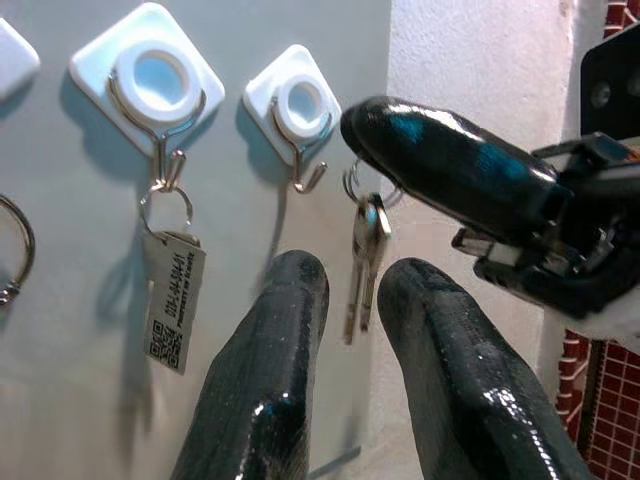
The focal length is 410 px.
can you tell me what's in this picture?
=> black robot fingers are near some keys on a ring, beside a grey panel with white stick-on hooks, one of which holds a ring with a printed tag.
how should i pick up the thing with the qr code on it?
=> lift its ring up and off the hook
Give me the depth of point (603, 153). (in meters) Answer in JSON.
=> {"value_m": 0.136}
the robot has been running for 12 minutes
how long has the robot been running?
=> 12 minutes
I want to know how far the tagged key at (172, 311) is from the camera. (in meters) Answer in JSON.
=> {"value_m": 0.155}
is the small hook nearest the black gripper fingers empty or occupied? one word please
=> empty
